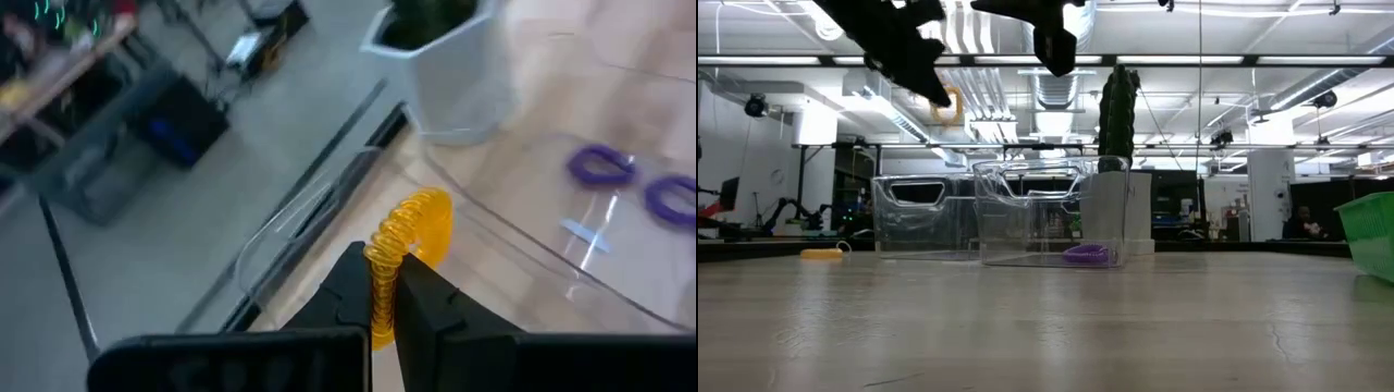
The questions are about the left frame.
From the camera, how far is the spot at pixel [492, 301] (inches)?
12.0
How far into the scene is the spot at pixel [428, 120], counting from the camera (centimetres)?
39.8
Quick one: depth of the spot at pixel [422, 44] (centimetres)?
35.6
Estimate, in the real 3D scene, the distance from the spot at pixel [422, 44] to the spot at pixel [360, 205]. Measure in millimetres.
195
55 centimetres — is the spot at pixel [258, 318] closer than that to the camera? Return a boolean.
true
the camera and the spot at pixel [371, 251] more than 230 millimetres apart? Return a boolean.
false
